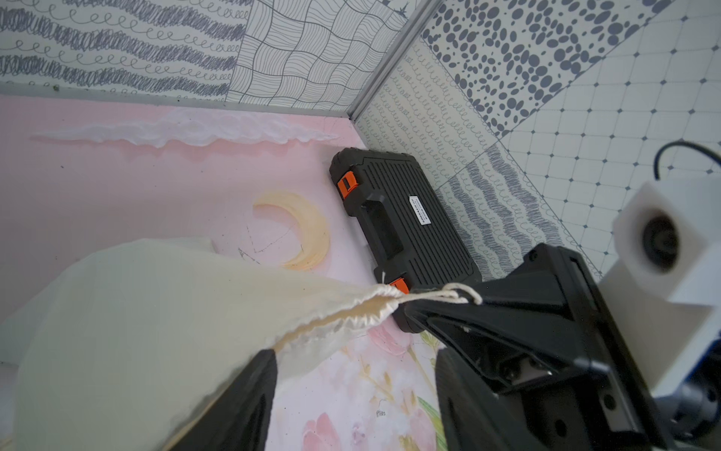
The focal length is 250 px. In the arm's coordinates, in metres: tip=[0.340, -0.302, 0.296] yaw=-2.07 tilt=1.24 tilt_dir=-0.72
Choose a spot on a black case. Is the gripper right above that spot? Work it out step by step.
Black case: at (421, 254)
Spot straight below the gripper: (220, 419)
Gap right in the picture ≈ 0.287 m
Gap up in the picture ≈ 0.255 m
Picture right, in the arm's axes = (cos(yaw), sin(yaw)) = (cos(-2.07), sin(-2.07)) = (-0.479, -0.878)
Picture up, in the arm's axes = (-sin(yaw), cos(yaw)) = (0.878, -0.479)
Move = gap right × picture right + gap up × picture up = 0.287 × (-0.479, -0.878) + 0.255 × (0.878, -0.479) = (0.086, -0.374) m
Goal = tip + move = (0.340, -0.302) + (0.086, -0.374) = (0.426, -0.676) m
Length of the move = √(0.086² + (-0.374)²) = 0.384 m
Lined up (within 0.02 m)? 0.384 ≥ 0.02, so no
